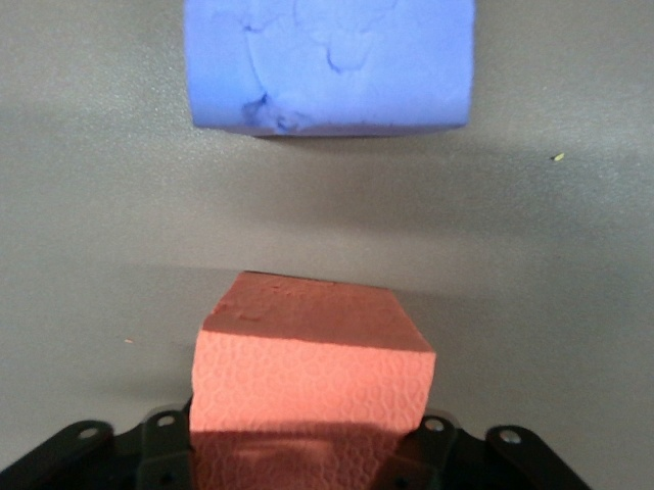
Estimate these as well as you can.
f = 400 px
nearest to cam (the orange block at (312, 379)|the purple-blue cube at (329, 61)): purple-blue cube
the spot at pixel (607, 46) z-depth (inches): 5.3
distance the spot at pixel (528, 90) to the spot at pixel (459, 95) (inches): 2.9
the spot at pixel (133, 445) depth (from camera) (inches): 4.2
